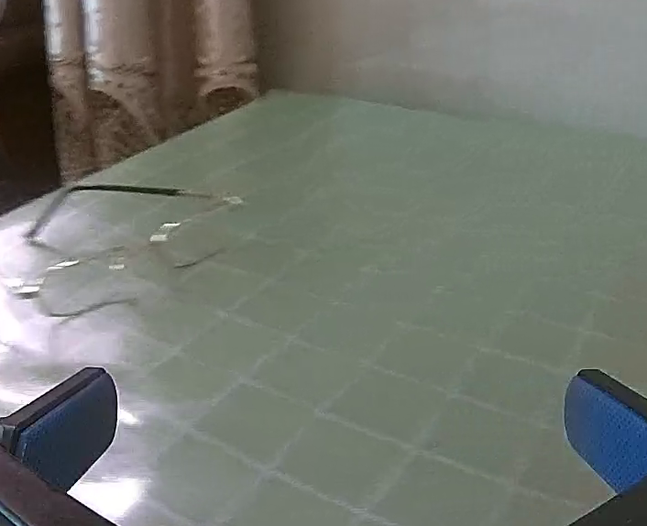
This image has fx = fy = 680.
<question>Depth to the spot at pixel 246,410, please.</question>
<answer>The distance from the camera to the spot at pixel 246,410 comes out to 24.9 centimetres.</answer>
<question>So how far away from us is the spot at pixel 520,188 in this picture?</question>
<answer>The camera is separated from the spot at pixel 520,188 by 42.5 centimetres.</answer>
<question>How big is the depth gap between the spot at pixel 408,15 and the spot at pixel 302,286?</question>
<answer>The extra depth of the spot at pixel 408,15 over the spot at pixel 302,286 is 25.4 centimetres.</answer>
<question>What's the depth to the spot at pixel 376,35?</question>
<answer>The distance from the camera to the spot at pixel 376,35 is 60.6 centimetres.</answer>
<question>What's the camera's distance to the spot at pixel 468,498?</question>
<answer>The spot at pixel 468,498 lies at roughly 20.8 centimetres from the camera.</answer>
